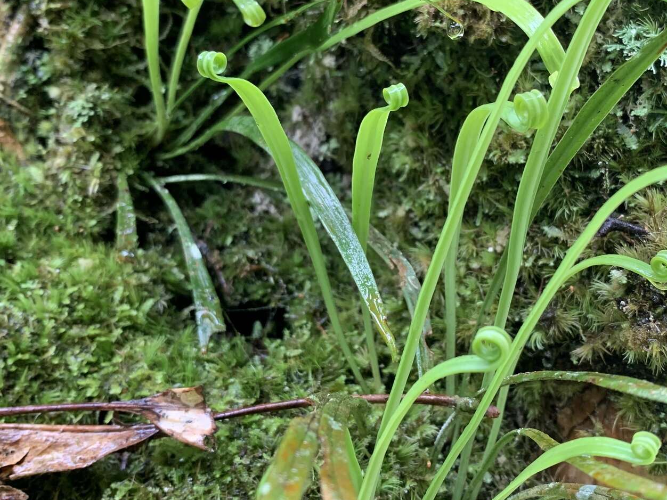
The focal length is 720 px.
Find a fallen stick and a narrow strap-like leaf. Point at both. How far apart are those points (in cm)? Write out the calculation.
Fallen stick: pixel (219, 416), depth ≈ 26.3 cm
Narrow strap-like leaf: pixel (294, 191), depth ≈ 24.9 cm
Offset across the image ≈ 8.7 cm
Depth offset = 26.3 − 24.9 = 1.4 cm
Straight-line distance = √(offset across the image² + depth offset²) = √(8.7² + 1.4²) = 8.8 cm
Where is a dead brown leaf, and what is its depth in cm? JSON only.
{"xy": [40, 447], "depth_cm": 25.6}
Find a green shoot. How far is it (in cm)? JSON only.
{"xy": [367, 180], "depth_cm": 24.4}
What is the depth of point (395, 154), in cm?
33.3
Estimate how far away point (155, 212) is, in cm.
35.8
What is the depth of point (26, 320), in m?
0.29
